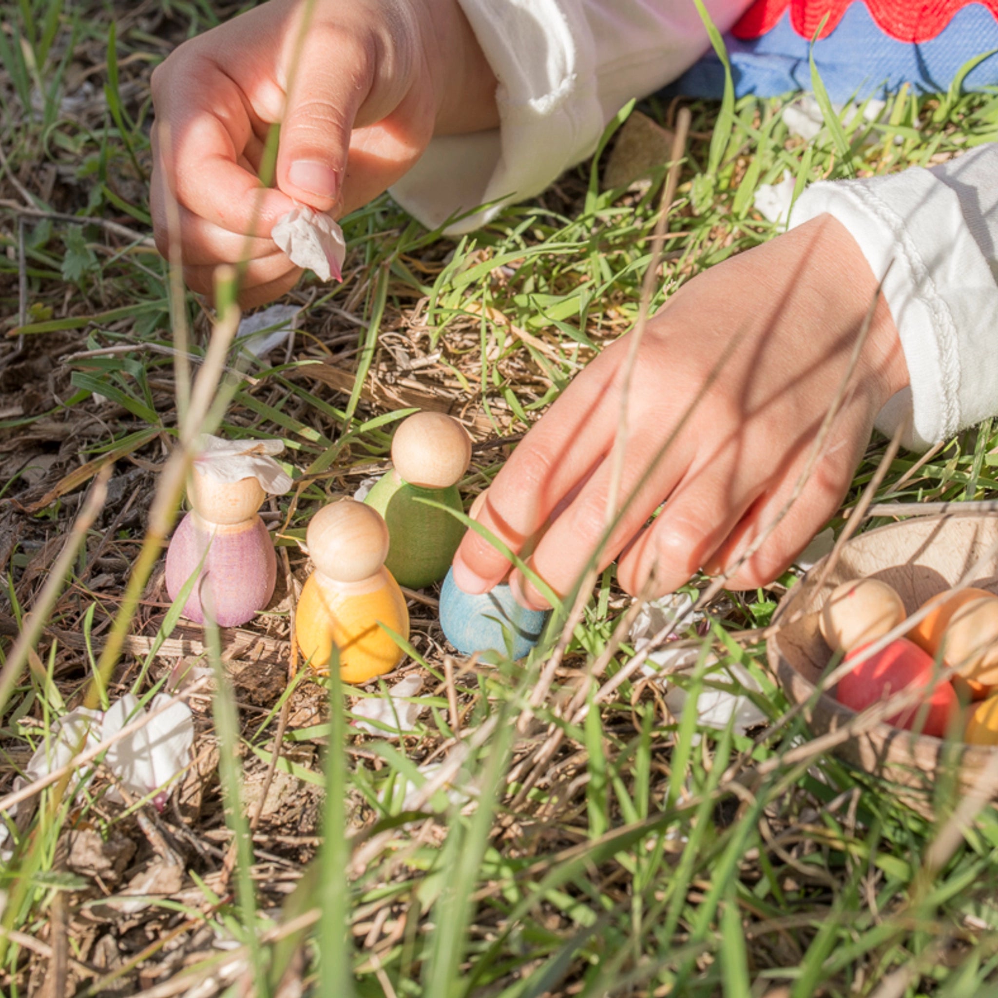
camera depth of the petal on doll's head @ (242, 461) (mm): 353
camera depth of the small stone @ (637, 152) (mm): 519
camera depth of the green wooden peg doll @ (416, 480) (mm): 359
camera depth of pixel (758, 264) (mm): 399
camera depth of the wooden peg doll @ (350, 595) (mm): 353
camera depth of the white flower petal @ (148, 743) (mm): 346
